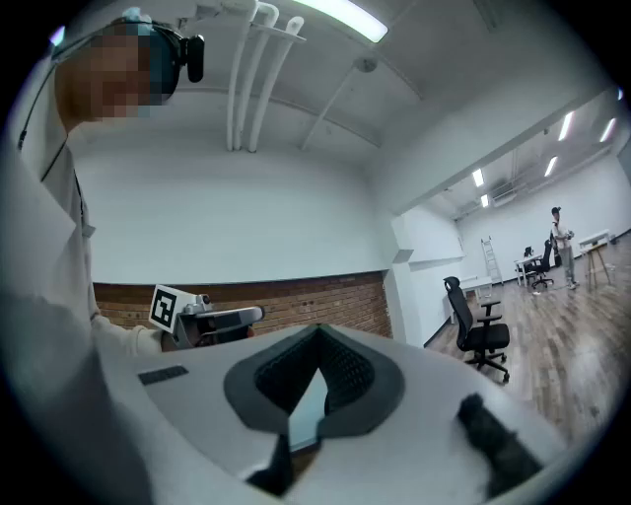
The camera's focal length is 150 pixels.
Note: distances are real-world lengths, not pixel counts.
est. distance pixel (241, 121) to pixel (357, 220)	5 feet
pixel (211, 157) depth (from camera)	4 feet
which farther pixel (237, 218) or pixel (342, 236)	Pixel (342, 236)
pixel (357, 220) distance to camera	6 feet
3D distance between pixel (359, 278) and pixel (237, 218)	5 feet
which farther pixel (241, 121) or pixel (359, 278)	Pixel (359, 278)
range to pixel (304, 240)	4 feet
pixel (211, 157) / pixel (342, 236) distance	5 feet
